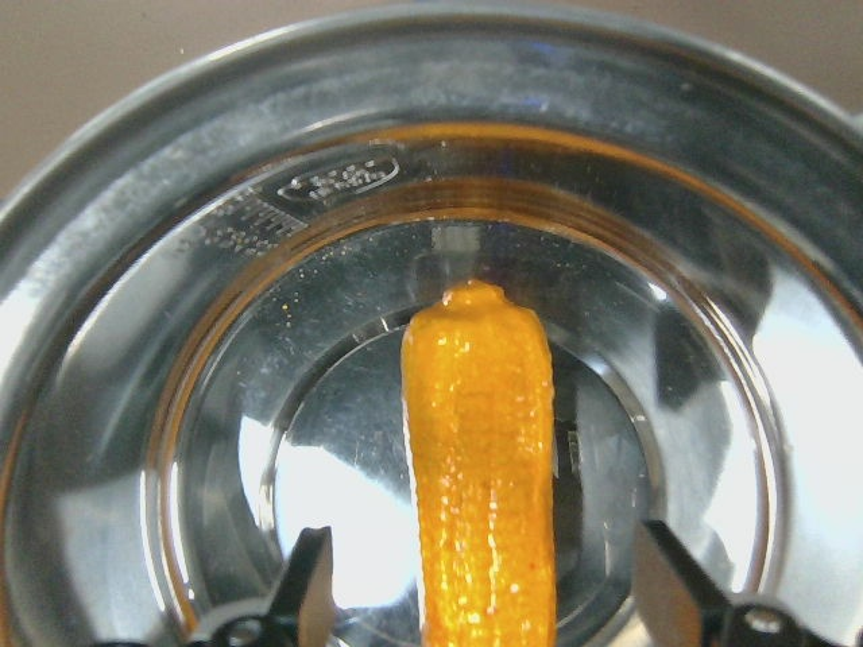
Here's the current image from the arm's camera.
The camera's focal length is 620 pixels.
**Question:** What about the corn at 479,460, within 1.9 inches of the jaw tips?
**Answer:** yes

